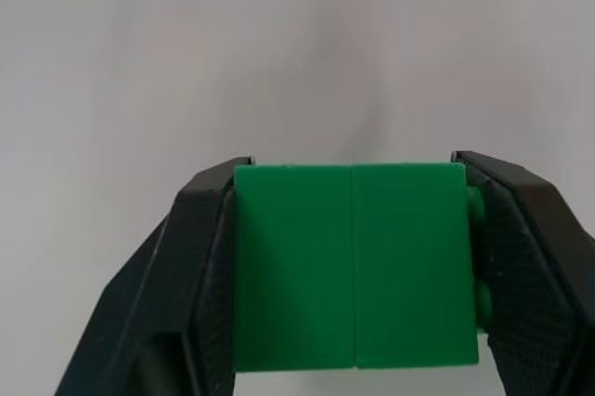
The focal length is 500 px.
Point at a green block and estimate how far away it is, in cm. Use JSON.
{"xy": [415, 297], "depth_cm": 7.8}
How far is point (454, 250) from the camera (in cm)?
7.9
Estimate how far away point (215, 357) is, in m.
0.066
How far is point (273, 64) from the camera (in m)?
0.152
